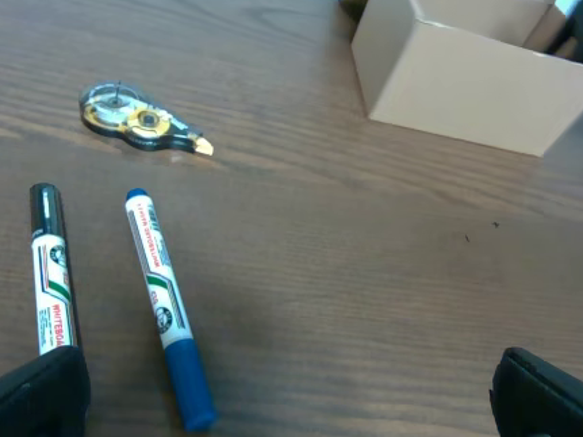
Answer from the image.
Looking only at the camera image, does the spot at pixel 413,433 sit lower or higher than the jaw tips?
lower
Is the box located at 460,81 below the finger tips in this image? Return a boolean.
false
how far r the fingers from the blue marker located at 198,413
4.5 inches
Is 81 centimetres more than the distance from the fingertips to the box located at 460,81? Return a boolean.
true
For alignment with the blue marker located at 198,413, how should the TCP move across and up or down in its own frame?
left by 1.5 inches / down by 3.5 inches
